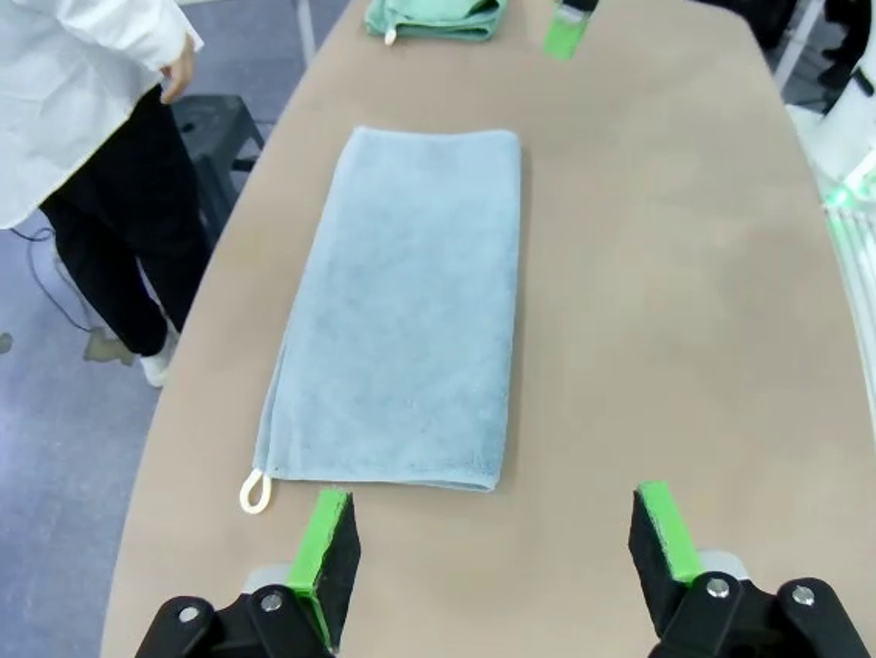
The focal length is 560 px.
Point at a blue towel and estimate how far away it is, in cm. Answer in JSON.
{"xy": [406, 315], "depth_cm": 43.3}
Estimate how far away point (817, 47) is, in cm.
208.3
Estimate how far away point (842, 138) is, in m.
0.703
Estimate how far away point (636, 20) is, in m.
0.681
